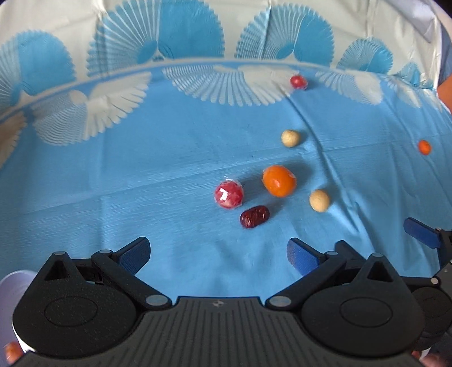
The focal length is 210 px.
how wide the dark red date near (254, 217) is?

Something like 2.0 centimeters.

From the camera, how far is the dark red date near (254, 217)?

It's about 21.2 centimeters away.

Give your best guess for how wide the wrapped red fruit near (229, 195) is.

About 3.1 centimeters.

